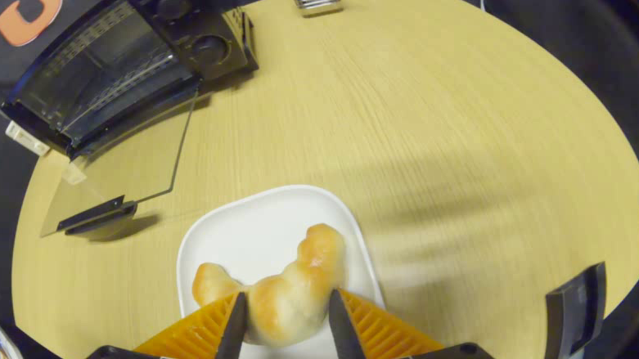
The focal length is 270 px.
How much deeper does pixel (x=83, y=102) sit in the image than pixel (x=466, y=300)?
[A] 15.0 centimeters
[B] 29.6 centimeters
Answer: [A] 15.0 centimeters
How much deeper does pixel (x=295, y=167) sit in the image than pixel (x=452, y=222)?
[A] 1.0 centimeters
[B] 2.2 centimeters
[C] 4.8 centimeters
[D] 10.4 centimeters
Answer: [C] 4.8 centimeters
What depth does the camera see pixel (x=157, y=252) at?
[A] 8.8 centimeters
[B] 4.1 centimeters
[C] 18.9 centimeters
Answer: [C] 18.9 centimeters
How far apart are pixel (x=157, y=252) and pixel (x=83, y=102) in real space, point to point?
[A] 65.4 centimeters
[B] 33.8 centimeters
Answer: [B] 33.8 centimeters
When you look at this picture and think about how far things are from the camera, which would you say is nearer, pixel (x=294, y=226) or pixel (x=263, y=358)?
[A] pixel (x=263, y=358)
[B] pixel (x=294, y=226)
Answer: [A] pixel (x=263, y=358)
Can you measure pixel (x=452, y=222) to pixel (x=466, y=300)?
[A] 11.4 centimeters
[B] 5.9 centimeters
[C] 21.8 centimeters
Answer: [B] 5.9 centimeters
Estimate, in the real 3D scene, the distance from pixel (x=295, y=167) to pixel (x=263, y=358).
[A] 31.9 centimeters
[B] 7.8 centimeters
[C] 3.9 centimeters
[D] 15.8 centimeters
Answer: [D] 15.8 centimeters
